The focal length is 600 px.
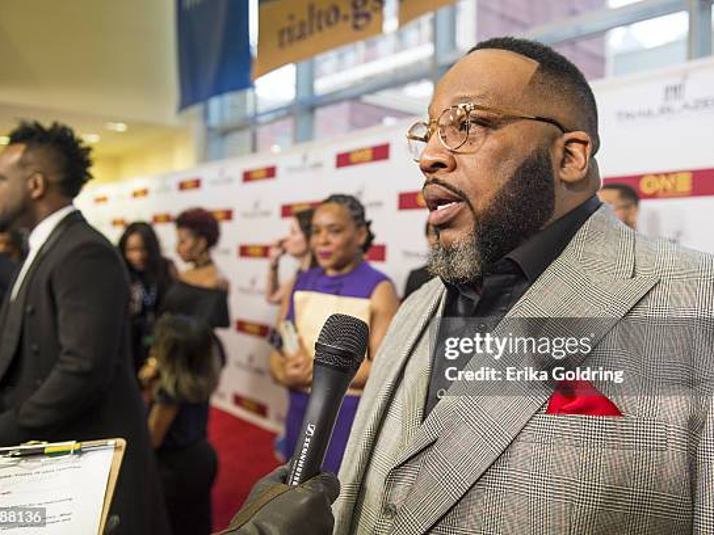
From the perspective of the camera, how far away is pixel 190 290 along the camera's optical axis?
135 inches

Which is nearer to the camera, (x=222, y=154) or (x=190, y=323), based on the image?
(x=190, y=323)

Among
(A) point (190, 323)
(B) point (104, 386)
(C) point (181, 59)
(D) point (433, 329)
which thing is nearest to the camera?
(D) point (433, 329)

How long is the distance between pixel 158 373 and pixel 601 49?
9.41 feet

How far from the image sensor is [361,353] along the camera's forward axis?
2.76 feet

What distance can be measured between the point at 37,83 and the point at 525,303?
5.84 meters

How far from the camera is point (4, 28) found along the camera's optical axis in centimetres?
510

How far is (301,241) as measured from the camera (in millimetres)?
3311

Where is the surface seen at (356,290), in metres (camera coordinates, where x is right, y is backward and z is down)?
(0.00, -2.32, 0.09)

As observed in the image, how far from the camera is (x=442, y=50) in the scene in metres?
4.06

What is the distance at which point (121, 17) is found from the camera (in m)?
5.73

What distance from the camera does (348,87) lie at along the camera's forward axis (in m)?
4.86

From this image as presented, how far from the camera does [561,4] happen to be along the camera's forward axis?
353 centimetres

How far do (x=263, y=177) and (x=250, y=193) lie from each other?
0.75 feet

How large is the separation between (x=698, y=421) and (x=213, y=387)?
185cm

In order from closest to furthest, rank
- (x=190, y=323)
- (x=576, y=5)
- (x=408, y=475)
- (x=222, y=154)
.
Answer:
(x=408, y=475), (x=190, y=323), (x=576, y=5), (x=222, y=154)

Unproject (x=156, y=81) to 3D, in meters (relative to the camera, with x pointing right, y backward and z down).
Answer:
(-2.06, -6.12, -1.91)

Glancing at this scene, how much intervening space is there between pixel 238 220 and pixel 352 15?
6.81ft

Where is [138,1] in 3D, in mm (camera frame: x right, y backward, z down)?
(-2120, -5773, -2578)

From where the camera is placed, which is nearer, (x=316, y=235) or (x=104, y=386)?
(x=104, y=386)

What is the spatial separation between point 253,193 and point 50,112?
251 cm

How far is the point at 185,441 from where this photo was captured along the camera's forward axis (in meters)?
2.21

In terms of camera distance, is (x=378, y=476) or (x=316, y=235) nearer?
(x=378, y=476)
